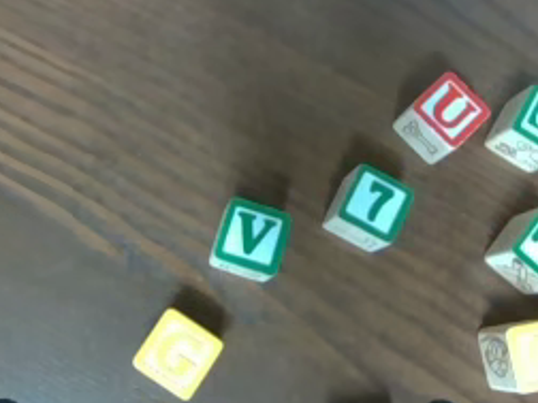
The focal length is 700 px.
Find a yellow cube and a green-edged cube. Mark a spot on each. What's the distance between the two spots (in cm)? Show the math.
Yellow cube: at (178, 352), depth: about 30.5 cm
Green-edged cube: at (368, 214), depth: about 32.5 cm
Difference in the image plane: about 10.7 cm
Depth difference = 32.5 - 30.5 = 2.0 cm
Total distance = sqrt(difference in the image plane^2 + depth difference^2) = sqrt(10.7^2 + 2.0^2) = 10.9 cm
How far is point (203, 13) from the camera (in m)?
0.372
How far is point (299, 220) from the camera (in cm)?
35.2
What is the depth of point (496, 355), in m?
0.330
